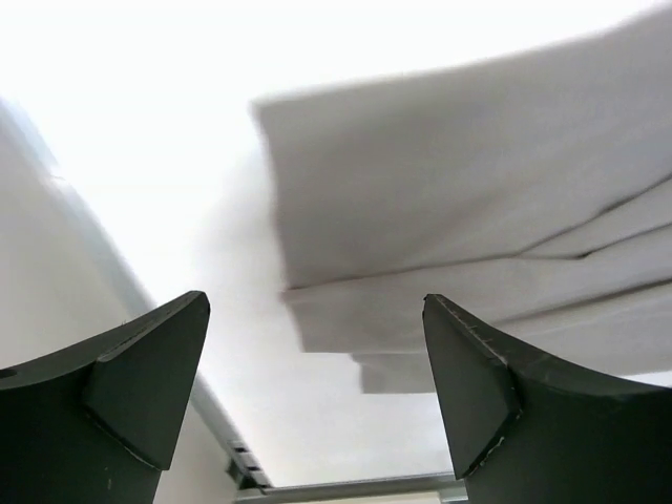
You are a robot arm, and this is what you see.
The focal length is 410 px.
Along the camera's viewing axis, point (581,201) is 22.7 cm out.
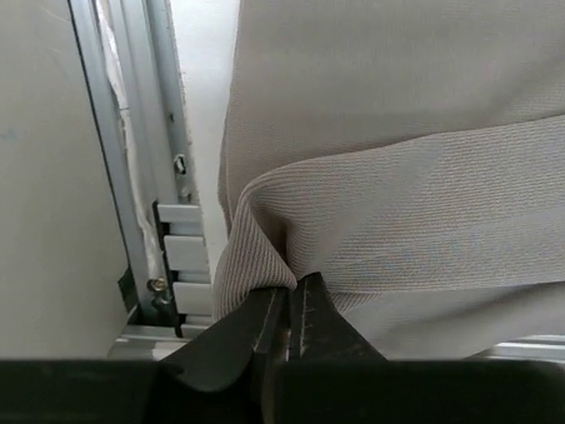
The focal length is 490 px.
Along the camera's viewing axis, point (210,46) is 19.2 cm out.
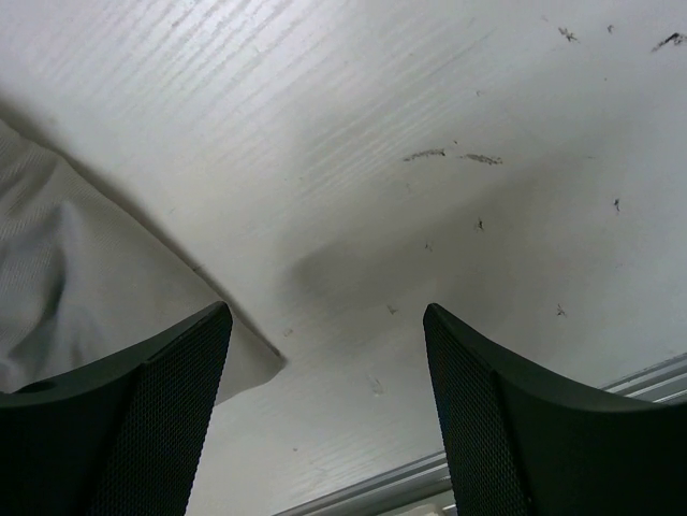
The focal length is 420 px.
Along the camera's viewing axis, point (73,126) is 16.4 cm out.
